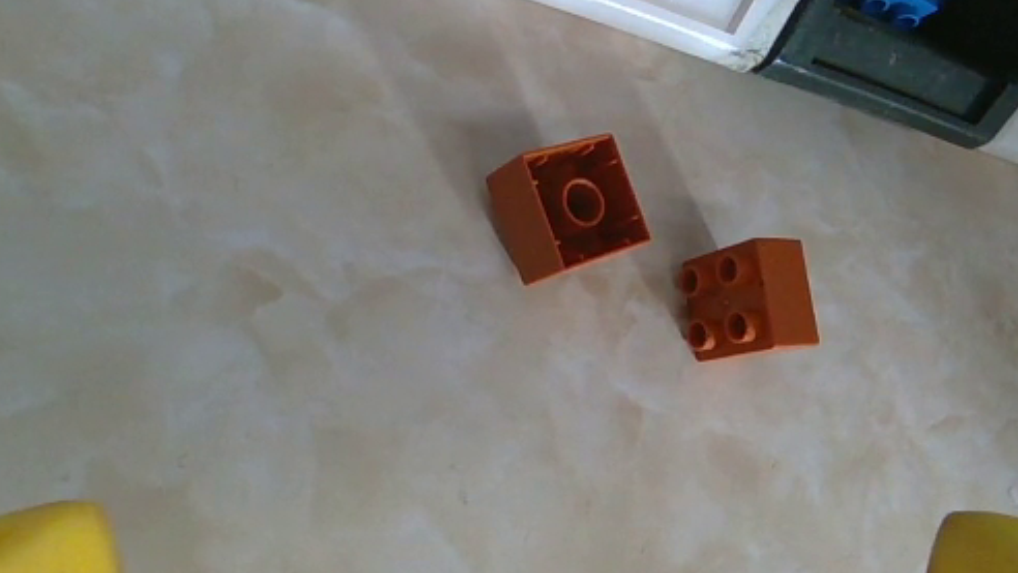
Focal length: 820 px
Which way, right or left, should the view swing so the shot moves off the upturned brick at pixel <570, 209> and onto the studs-up brick at pixel <745, 296>?
Right.
If rows were numbered upward starting from the bottom edge, which of the upturned brick at pixel <570, 209> or the studs-up brick at pixel <745, 296> would be in a lower-numbered row?
The studs-up brick.
If the upturned brick at pixel <570, 209> were turned to face the studs-up brick at pixel <745, 296>, would it be facing to the right or left in the photo?
Right.
